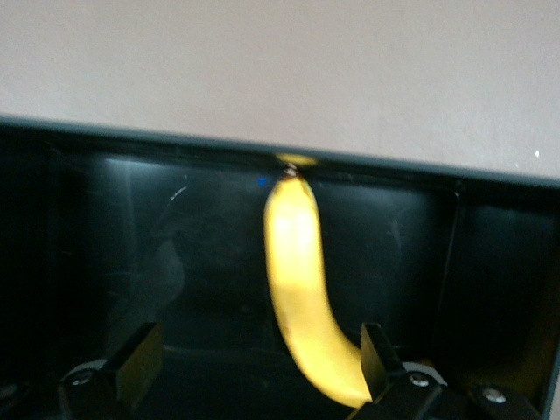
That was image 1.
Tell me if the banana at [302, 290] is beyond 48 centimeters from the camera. No.
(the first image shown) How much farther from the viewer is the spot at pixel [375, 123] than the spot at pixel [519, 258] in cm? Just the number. 4.3
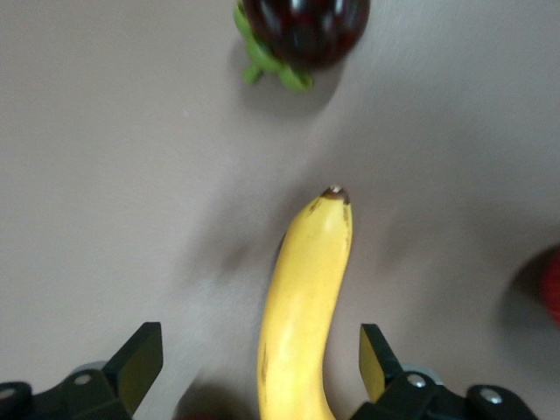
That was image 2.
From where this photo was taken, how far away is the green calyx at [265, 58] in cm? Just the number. 16.7
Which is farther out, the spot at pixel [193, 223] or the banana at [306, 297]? spot at pixel [193, 223]
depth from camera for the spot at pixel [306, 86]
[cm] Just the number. 18.6
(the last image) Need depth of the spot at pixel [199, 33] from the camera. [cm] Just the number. 19.8
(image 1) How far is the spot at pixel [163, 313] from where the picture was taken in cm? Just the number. 25.8
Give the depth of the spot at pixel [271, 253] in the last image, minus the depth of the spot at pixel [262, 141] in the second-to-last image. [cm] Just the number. -3.3
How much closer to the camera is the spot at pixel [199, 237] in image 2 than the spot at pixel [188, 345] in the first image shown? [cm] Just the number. 5.0
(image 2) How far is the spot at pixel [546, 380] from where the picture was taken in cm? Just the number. 20.7
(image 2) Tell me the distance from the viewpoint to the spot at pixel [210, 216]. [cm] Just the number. 21.0
